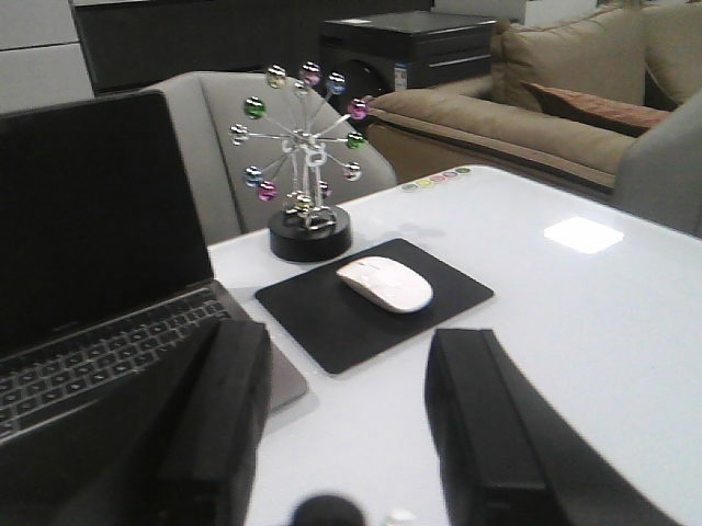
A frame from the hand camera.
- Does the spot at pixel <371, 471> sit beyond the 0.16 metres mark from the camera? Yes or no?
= Yes.
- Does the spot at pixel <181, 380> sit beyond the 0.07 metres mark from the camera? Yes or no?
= Yes.
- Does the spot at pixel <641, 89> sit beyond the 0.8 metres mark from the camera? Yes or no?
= Yes.
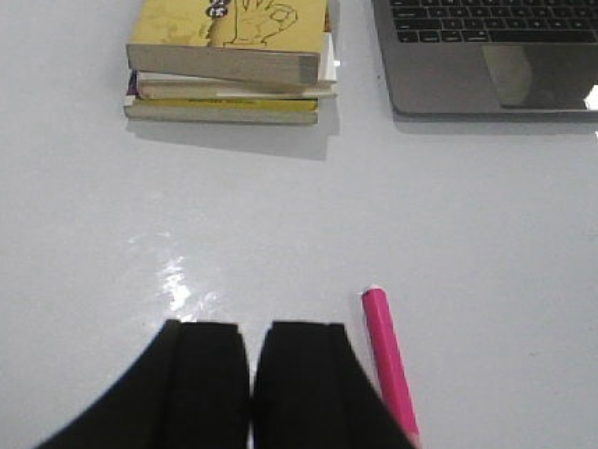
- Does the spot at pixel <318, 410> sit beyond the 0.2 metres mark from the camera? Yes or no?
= No.
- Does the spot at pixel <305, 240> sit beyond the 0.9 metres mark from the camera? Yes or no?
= No.
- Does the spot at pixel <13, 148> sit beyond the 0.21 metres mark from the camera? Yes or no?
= Yes.
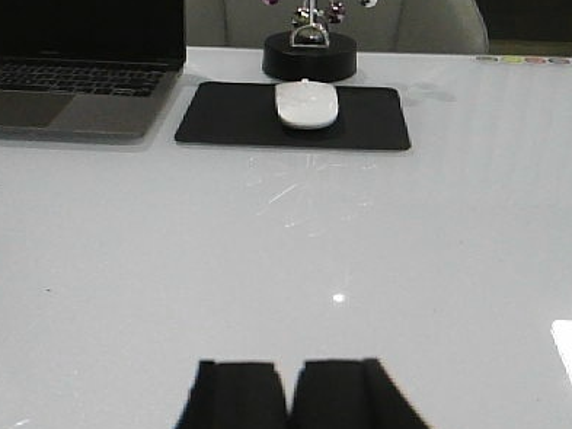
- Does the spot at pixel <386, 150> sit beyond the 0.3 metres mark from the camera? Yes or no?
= Yes.
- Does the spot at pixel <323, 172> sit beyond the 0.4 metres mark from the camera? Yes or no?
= Yes.
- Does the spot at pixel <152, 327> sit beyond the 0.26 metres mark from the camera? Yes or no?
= Yes.
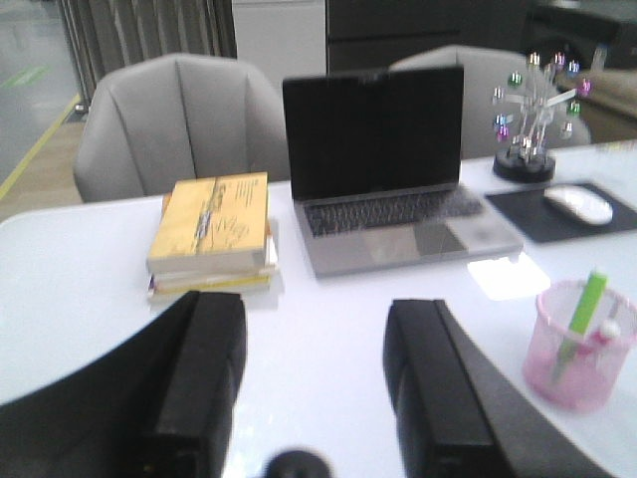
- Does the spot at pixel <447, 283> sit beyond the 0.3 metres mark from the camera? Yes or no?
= Yes.
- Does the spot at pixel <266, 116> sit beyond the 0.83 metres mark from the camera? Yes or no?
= Yes.
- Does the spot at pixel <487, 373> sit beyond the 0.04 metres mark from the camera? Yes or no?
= Yes.
